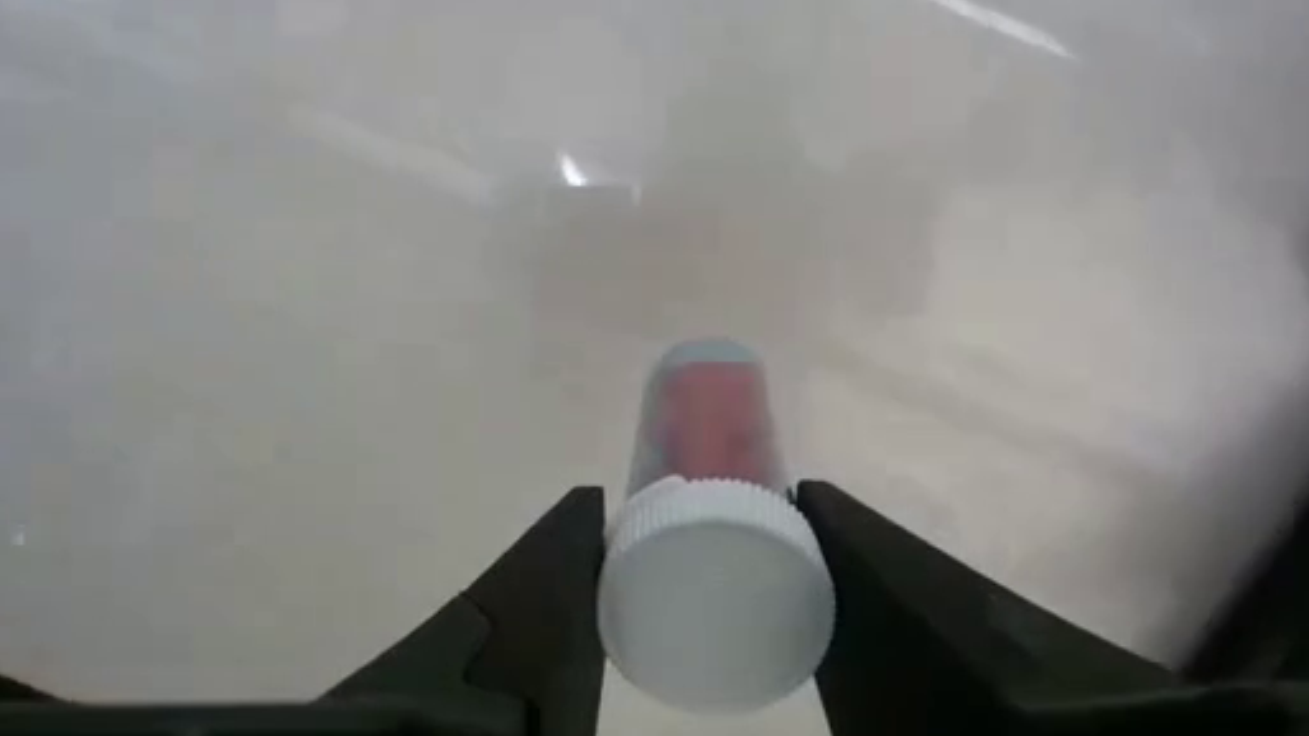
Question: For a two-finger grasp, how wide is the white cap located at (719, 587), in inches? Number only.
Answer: 0.9

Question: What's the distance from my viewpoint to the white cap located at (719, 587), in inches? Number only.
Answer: 3.4

